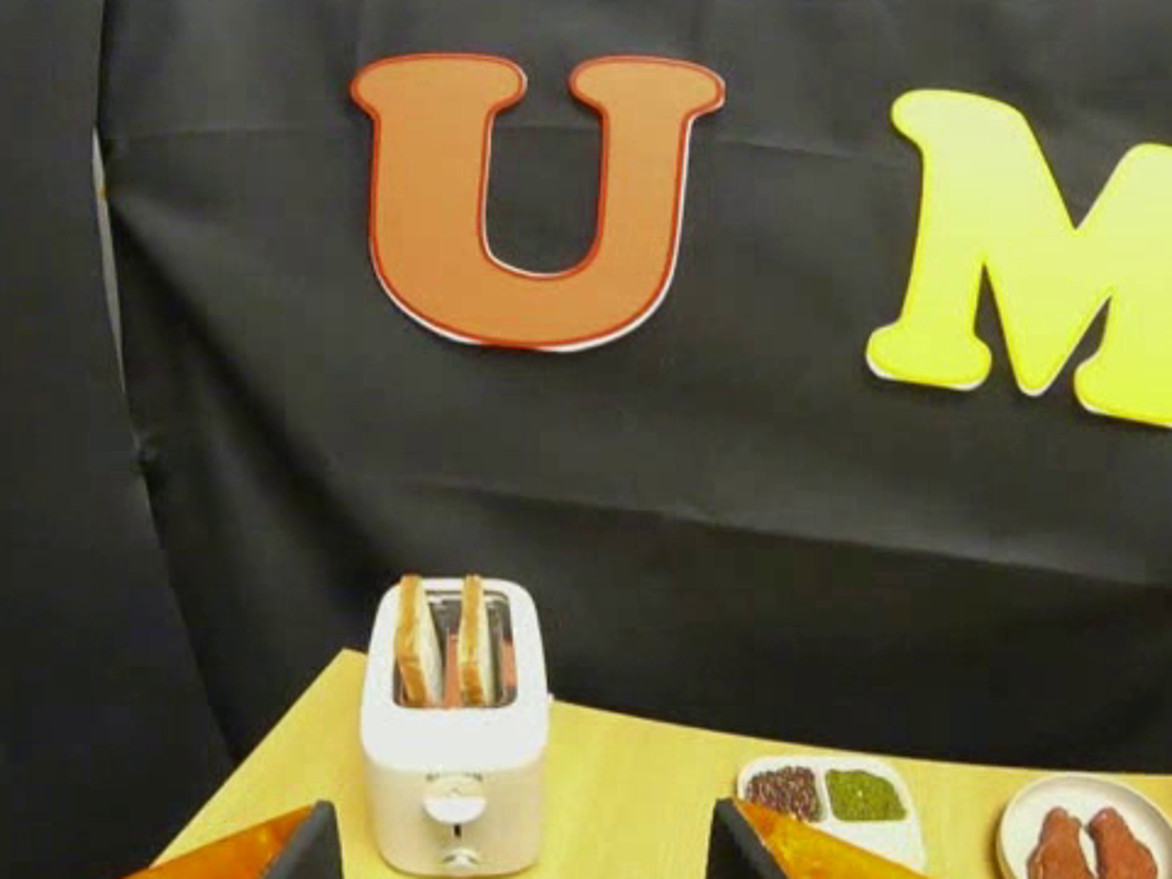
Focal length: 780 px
Which edge of the photo, left or right, is the small divided dish at (826, 794) nearer to?
1) right
2) left
1)
If the right half of the photo were blacked out, could you still see the part of the small divided dish at (826, 794)?
1) yes
2) no
2)
